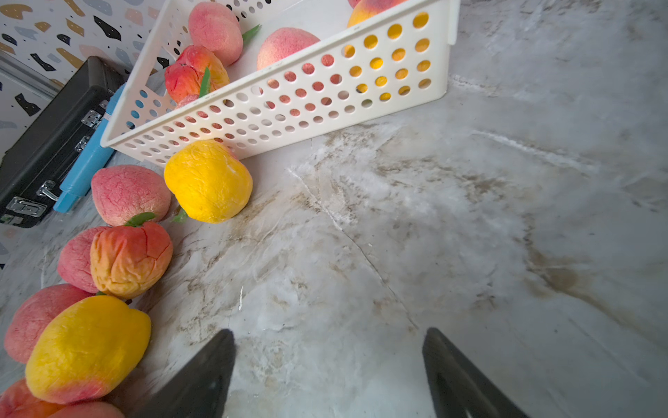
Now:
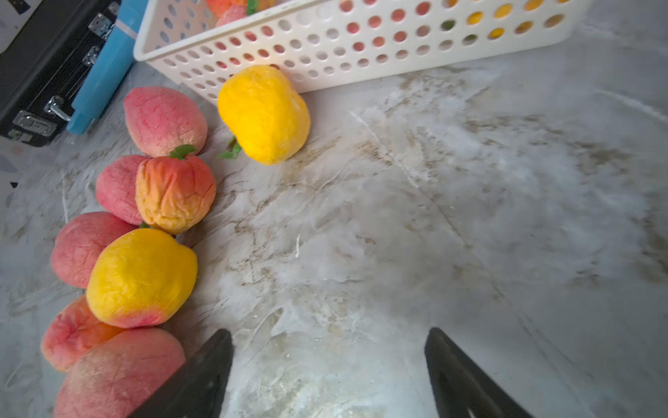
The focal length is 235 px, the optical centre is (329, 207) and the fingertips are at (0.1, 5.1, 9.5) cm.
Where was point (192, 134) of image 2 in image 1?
[152, 202]
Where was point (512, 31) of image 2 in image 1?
[397, 94]
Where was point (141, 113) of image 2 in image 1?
[104, 190]
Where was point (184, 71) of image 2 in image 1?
[144, 151]
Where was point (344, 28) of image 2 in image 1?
[276, 101]
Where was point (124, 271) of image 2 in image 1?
[62, 341]
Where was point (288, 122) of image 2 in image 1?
[222, 185]
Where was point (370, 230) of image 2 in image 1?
[302, 275]
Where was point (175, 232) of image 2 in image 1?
[130, 297]
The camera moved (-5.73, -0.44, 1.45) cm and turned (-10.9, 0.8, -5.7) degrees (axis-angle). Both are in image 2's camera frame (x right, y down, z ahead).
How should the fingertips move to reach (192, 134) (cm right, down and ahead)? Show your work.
In image 1: (152, 202)
Lens distortion: small
Without the rotation = (152, 202) rotated by (10.9, -0.8, 5.7) degrees = (145, 138)
Parallax in x = 145 - 192 = -47 px
Pixels from centre = 145 - 329 = -184 px
Depth = (focal length * move right - pixels from centre * move ahead) / parallax = (235 * (-5.73) - (-184) * 1.45) / (-47) = (-1346.55 - (-266.8)) / (-47) = -1079.75 / (-47) = 23.0 cm
Right of the camera ~ -13.4 cm
Down from the camera ~ -6.7 cm
From the fingertips = (right, down, depth) - fingertips = (-13.4, -6.7, 23.0) - (0.1, 5.1, 9.5) = (-13.5, -11.8, 13.5) cm
Between the fingers? no
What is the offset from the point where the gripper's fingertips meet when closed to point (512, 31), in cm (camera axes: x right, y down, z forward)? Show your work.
In image 1: (397, 94)
Lens distortion: small
Without the rotation = (397, 94) rotated by (10.9, -0.8, 5.7) degrees = (416, 42)
Parallax in x = 416 - 512 = -96 px
Pixels from centre = 416 - 329 = 87 px
Depth = (focal length * move right - pixels from centre * move ahead) / parallax = (235 * (-5.73) - 87 * 1.45) / (-96) = (-1346.55 - 126.15) / (-96) = -1472.7 / (-96) = 15.3 cm
Right of the camera ~ 12.0 cm
Down from the camera ~ -10.7 cm
From the fingertips = (right, down, depth) - fingertips = (12.0, -10.7, 15.3) - (0.1, 5.1, 9.5) = (11.9, -15.8, 5.8) cm
Between the fingers? no
